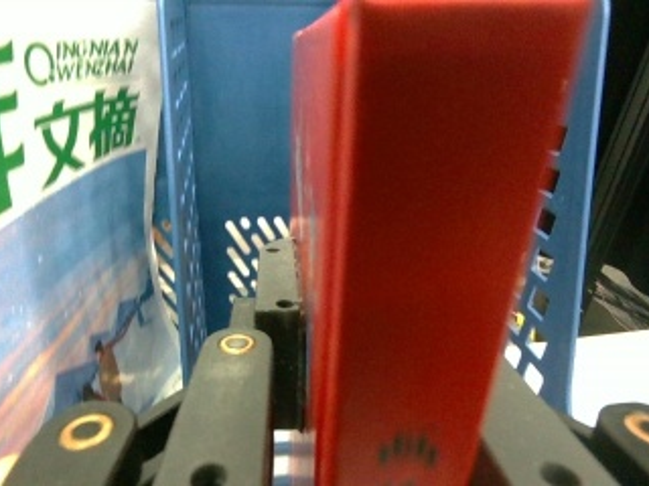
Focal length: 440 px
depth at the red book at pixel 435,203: 1.6 inches
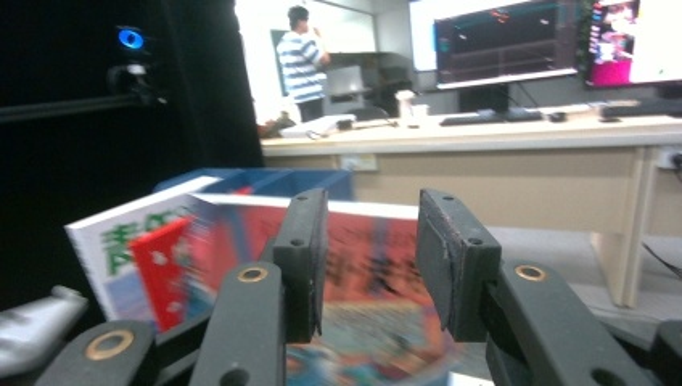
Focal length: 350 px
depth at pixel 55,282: 42.8 inches
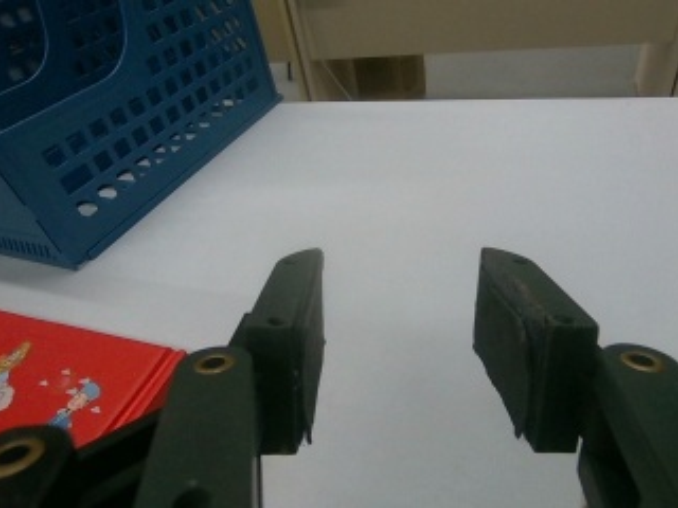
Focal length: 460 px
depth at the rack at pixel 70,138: 11.2 inches
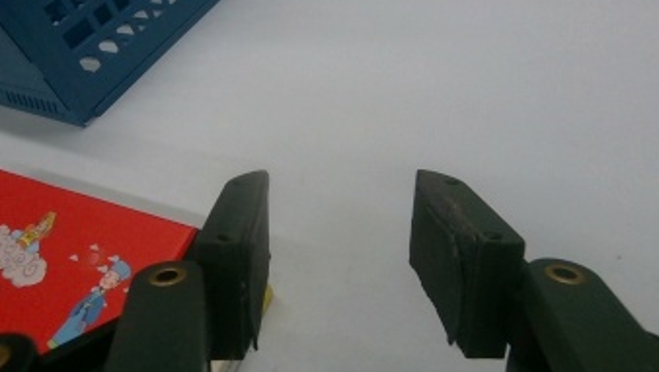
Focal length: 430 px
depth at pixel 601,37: 9.9 inches
